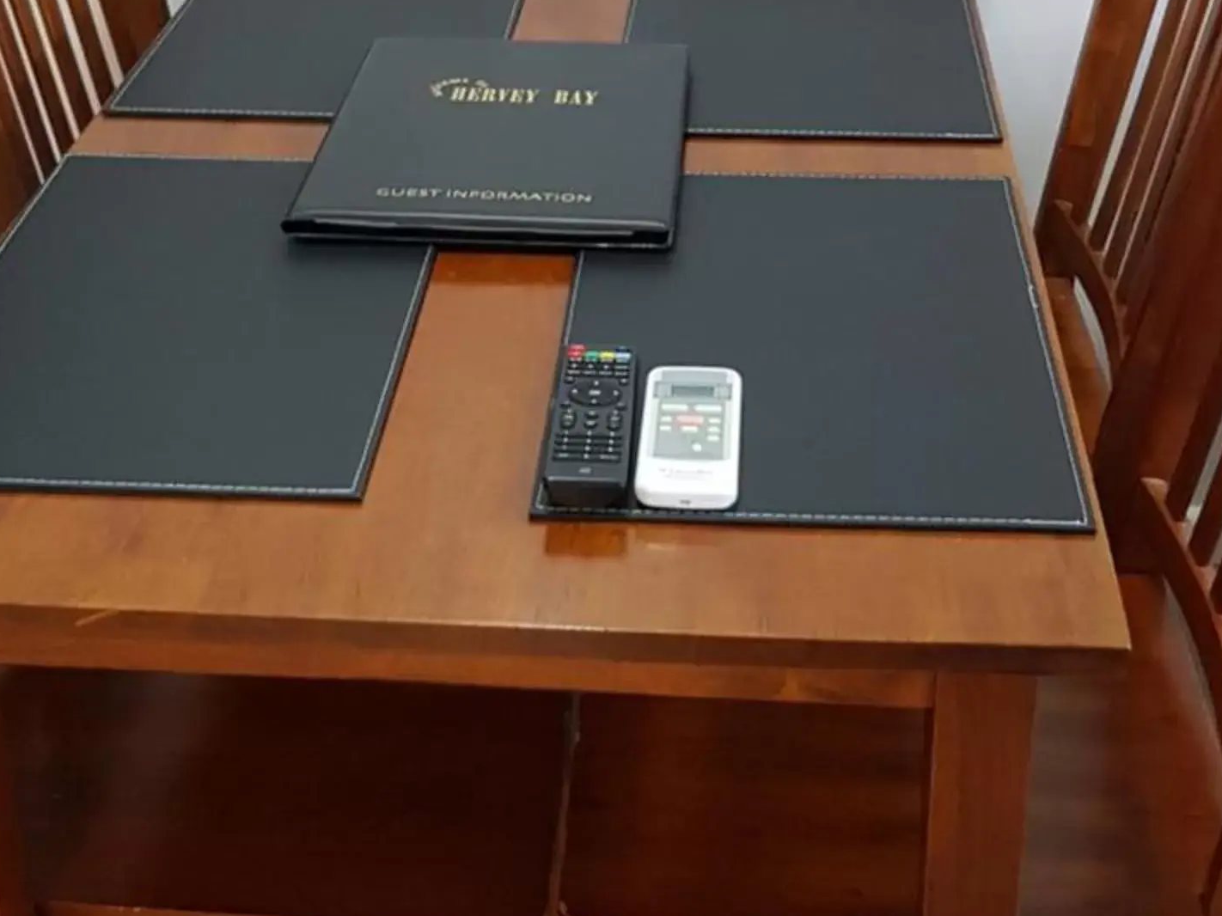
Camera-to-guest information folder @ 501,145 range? It's about 1.61 m away.
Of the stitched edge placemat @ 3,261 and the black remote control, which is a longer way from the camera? The stitched edge placemat sits farther back.
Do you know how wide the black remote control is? 0.05 m or so.
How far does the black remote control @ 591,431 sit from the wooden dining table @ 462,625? I get 0.15 m.
